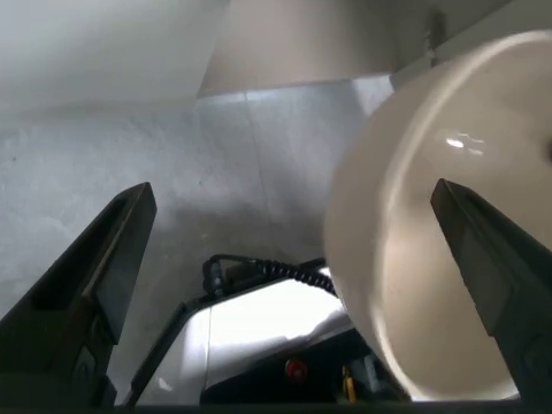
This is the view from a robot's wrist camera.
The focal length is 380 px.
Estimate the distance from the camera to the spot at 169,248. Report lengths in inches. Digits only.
27.1
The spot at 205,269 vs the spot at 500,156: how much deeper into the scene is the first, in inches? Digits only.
13.7
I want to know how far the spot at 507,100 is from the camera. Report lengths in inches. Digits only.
6.1
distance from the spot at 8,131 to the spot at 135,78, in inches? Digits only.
12.8
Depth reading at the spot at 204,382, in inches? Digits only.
19.4
